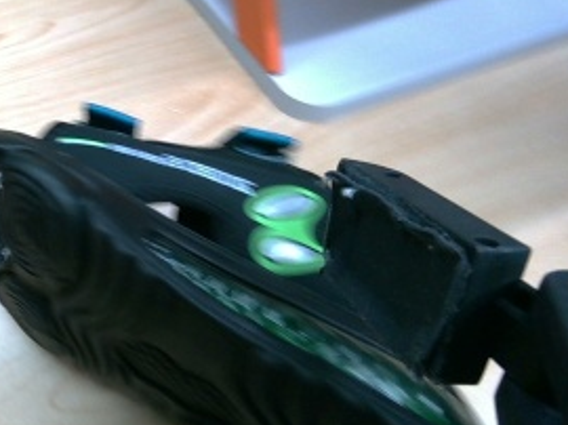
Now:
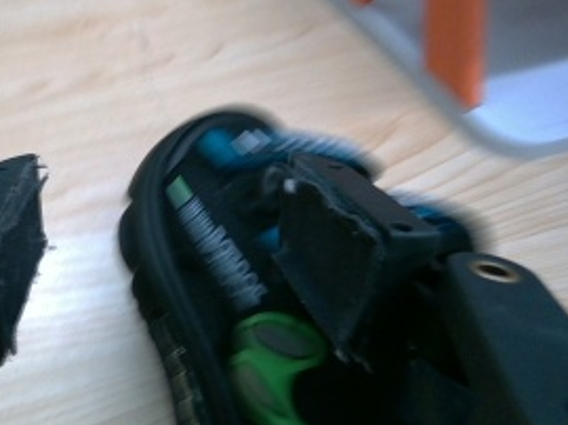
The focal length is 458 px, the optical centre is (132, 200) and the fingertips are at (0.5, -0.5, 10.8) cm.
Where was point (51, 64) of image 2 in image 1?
out of view
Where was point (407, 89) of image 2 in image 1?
[224, 59]
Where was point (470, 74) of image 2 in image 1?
[267, 44]
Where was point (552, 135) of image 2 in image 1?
[344, 100]
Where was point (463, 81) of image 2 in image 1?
[266, 52]
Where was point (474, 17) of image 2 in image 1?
out of view
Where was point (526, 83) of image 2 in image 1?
[321, 51]
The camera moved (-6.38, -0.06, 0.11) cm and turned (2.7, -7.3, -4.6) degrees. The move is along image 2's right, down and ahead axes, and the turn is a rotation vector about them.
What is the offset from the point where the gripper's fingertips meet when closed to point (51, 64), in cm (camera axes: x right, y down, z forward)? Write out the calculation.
Match in image 1: out of view, so can't triangulate
Depth by eye ≈ 31.1 cm
Right of the camera = (x - centre x) · depth / focal length = (51 - 132) · 31.1 / 458 = -5.5 cm
Down from the camera = (y - centre y) · depth / focal length = (64 - 200) · 31.1 / 458 = -9.2 cm
Offset = (right, down, depth) - fingertips = (-5.5, -9.2, 31.1) - (0.5, -0.5, 10.8) = (-6.0, -8.7, 20.3) cm
Would the fingertips close on that exact spot? no
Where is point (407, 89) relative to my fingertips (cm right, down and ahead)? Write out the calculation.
Match in image 1: (224, 59)
Lens distortion: small
Corrected for the turn = (224, 59) rotated by (-2.7, 7.3, 4.6) degrees = (296, 88)
Disparity in x = 296 - 407 = -111 px
Pixels from centre = 296 - 132 = 164 px
Depth = (focal length · move right - pixels from centre · move ahead) / disparity = (458 · (-6.38) - 164 · 0.11) / (-111) = (-2922.04 - 18.04) / (-111) = -2940.08 / (-111) = 26.5 cm
Right of the camera = (x - centre x) · depth / focal length = (407 - 132) · 26.5 / 458 = 15.9 cm
Down from the camera = (y - centre y) · depth / focal length = (89 - 200) · 26.5 / 458 = -6.4 cm
Offset = (right, down, depth) - fingertips = (15.9, -6.4, 26.5) - (0.5, -0.5, 10.8) = (15.4, -5.9, 15.7) cm
Would the fingertips close on that exact spot? no
